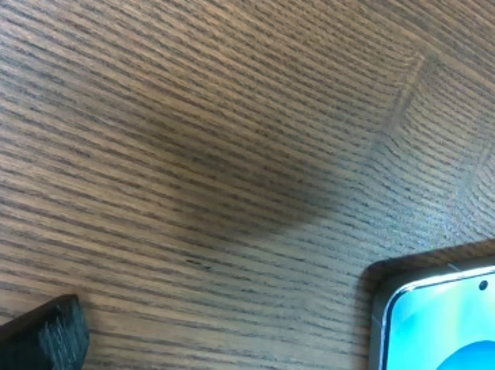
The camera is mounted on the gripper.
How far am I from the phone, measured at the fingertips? 56 mm
